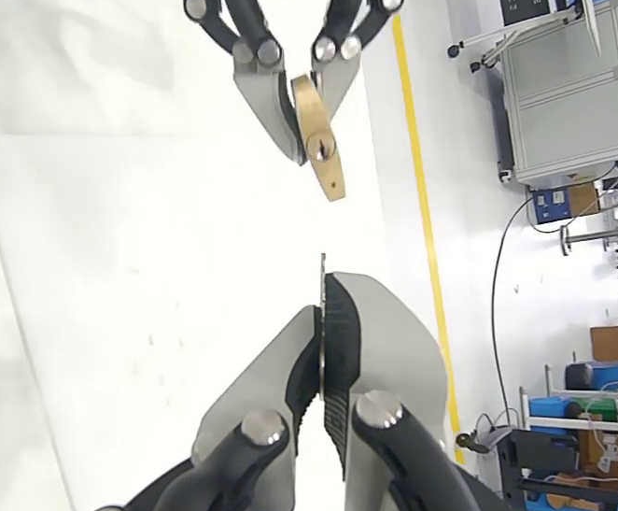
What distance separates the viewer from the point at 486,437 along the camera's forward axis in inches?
85.02

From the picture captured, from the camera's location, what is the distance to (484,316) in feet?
8.47

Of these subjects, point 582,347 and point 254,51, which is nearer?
point 254,51

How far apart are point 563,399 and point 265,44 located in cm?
347.8

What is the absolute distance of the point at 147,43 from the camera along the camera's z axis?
349 millimetres

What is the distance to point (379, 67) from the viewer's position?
2045mm

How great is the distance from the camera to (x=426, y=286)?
2120 millimetres

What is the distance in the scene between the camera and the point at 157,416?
0.997ft

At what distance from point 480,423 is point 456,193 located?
1285 millimetres

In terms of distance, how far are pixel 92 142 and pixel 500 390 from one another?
9.332ft

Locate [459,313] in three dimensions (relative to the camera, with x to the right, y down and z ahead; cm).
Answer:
(82.1, 30.8, 235.3)

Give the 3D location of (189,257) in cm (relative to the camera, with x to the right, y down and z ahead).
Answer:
(-9.0, 0.1, 34.6)

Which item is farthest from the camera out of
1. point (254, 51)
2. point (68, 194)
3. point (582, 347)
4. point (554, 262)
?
point (582, 347)

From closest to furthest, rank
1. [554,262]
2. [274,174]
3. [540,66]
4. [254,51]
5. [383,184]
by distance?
1. [254,51]
2. [274,174]
3. [383,184]
4. [540,66]
5. [554,262]

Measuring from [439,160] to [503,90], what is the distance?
51.25 inches

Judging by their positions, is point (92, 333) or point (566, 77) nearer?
point (92, 333)

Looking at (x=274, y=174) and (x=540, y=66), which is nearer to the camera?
(x=274, y=174)

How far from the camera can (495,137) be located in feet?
9.91

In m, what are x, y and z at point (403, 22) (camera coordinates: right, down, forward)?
(0.477, -1.141, 2.283)

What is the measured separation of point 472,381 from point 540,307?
4.426 feet

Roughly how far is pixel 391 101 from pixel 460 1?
4.243 feet

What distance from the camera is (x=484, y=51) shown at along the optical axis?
3058 millimetres

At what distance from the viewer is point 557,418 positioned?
9.088 feet
